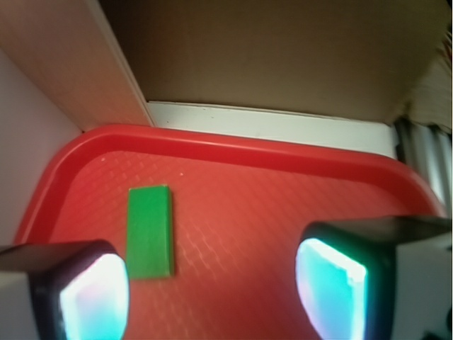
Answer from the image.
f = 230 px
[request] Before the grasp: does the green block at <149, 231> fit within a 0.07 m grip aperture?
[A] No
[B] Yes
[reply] B
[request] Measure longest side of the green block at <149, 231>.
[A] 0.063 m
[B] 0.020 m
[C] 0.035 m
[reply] A
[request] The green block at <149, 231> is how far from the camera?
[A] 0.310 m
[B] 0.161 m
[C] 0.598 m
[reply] B
